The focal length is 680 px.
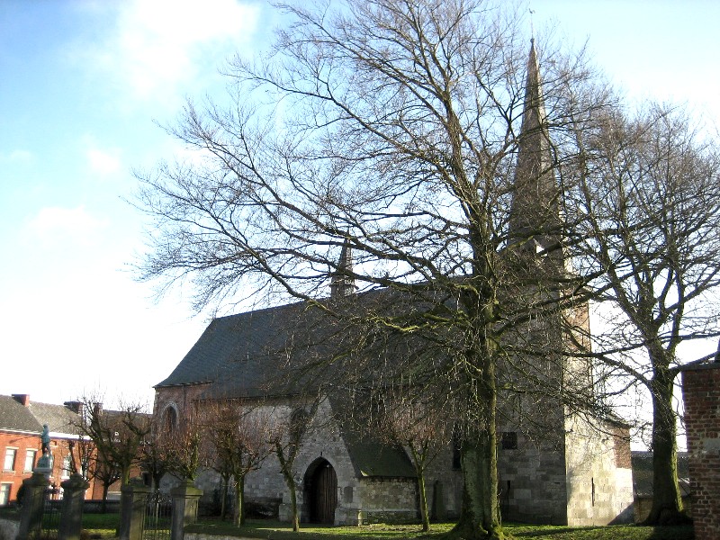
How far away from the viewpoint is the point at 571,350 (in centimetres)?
1165

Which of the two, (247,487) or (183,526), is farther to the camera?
(247,487)

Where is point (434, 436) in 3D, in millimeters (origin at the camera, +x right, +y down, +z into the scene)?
(1968, 4425, 17953)

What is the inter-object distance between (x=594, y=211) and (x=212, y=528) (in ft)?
30.0

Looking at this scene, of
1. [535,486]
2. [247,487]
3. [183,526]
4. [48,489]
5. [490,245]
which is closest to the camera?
[490,245]

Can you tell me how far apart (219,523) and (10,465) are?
959 inches

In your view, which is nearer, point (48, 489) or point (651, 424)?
point (651, 424)

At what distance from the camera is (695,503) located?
33.9 feet

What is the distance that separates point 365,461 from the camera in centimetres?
2259

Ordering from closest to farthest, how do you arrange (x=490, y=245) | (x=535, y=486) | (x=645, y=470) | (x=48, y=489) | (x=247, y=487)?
1. (x=490, y=245)
2. (x=48, y=489)
3. (x=535, y=486)
4. (x=247, y=487)
5. (x=645, y=470)

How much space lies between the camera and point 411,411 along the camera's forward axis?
1279 centimetres

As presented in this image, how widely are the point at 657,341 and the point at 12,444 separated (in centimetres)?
4145

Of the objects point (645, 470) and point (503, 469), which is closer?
point (503, 469)

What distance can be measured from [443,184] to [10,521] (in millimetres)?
15250

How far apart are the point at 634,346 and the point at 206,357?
2685cm

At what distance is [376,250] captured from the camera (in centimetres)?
1121

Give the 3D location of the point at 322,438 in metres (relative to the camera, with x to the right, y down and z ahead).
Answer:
(-1.31, 5.93, 23.81)

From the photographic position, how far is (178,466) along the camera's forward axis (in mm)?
24672

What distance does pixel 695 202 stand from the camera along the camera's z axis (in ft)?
38.6

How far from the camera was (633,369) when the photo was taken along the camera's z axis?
36.2ft

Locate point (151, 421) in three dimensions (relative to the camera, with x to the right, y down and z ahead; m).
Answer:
(-10.02, 7.29, 32.56)

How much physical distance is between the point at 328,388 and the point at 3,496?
119 ft

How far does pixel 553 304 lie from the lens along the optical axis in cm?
1129
